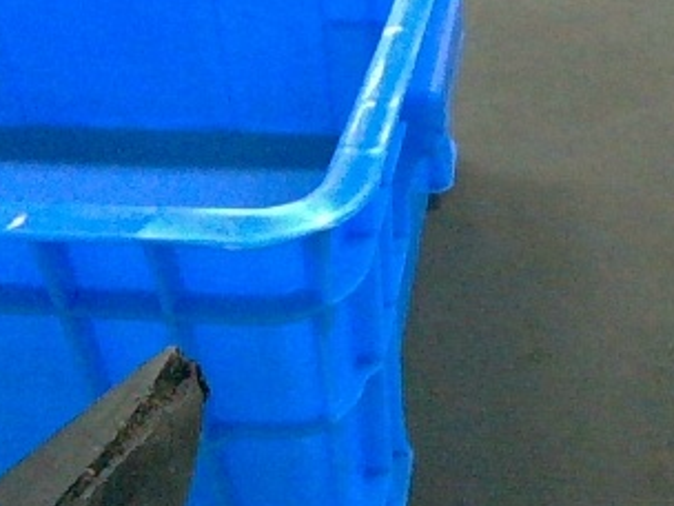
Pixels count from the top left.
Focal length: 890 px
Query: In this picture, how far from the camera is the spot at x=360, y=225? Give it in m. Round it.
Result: 0.25 meters.
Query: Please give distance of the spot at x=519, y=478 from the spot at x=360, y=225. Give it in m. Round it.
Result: They're about 0.16 meters apart.
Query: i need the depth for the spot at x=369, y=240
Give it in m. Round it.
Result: It's about 0.25 meters away.
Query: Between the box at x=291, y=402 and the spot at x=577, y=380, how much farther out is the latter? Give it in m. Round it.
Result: Something like 0.13 meters.
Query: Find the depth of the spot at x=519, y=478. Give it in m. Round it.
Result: I'd say 0.36 meters.
